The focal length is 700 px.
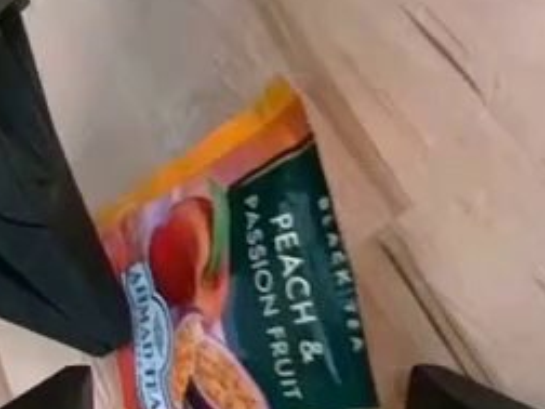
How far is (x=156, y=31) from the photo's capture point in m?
0.150

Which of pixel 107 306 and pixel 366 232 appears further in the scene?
pixel 107 306

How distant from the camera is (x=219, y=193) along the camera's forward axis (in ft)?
0.448

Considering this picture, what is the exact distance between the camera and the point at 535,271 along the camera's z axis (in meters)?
0.100

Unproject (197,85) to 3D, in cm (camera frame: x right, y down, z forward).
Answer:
(-1.5, -2.3, 14.2)

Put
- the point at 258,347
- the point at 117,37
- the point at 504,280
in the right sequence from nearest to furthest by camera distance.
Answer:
the point at 504,280, the point at 258,347, the point at 117,37

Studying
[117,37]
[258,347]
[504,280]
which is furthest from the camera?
[117,37]

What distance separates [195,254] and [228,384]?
0.027m

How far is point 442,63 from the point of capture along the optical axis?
11.0 centimetres

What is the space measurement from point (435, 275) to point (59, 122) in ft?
0.347

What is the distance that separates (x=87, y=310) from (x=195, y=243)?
0.095 feet

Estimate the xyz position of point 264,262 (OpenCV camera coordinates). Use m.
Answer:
(-0.002, 0.011, 0.128)

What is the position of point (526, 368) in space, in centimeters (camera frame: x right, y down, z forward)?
(3.5, 2.3, 10.0)

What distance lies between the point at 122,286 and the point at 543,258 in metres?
0.091

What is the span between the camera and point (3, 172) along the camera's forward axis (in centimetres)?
13.2

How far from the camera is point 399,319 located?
113 mm

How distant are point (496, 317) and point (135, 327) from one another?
8.1 cm

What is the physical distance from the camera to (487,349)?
0.104 meters

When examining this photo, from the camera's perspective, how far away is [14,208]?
0.135m

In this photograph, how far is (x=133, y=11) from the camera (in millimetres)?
155

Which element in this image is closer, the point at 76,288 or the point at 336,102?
the point at 336,102

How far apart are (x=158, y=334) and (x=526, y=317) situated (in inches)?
3.03

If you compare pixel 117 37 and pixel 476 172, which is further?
pixel 117 37
